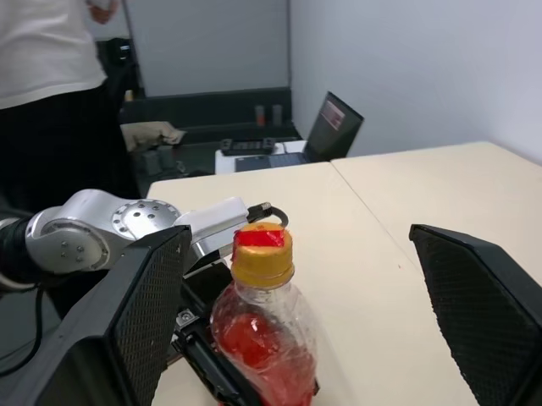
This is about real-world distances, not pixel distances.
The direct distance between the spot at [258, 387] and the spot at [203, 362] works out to 3.5 centimeters.
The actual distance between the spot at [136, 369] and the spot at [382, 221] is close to 49.0 centimeters.
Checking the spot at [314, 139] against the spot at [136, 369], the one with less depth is the spot at [136, 369].
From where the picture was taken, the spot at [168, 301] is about 8.4 centimeters away.
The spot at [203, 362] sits 19.3 centimeters from the camera.
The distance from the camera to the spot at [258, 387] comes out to 18.2 centimeters.
